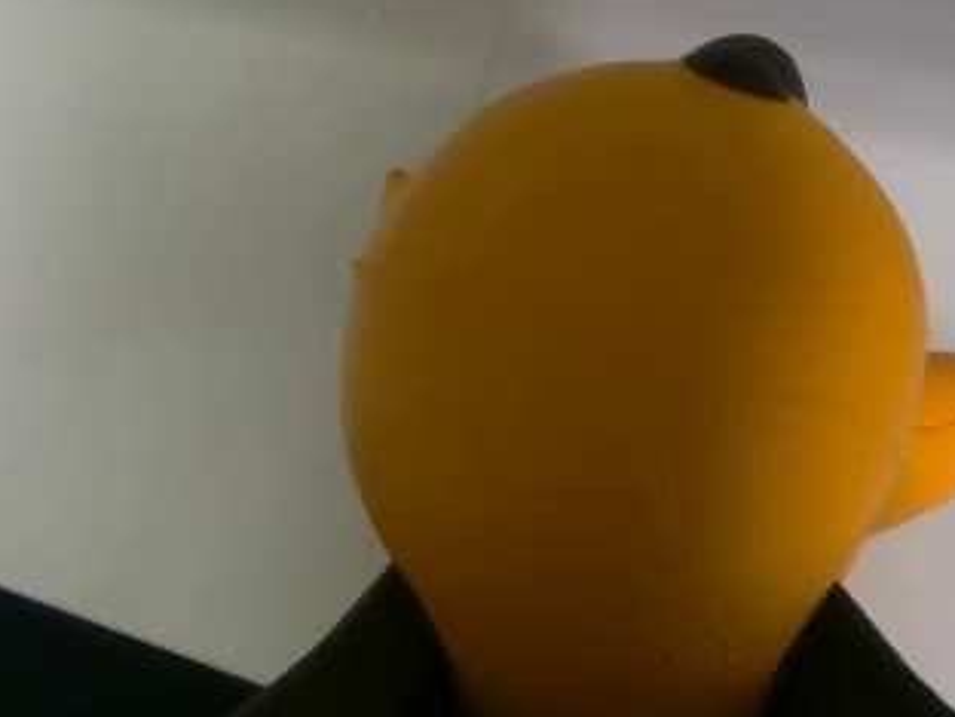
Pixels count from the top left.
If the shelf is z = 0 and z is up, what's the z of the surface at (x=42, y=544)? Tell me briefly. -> Its height is 0.0 inches.
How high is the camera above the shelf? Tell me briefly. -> The camera is at 7.2 inches.
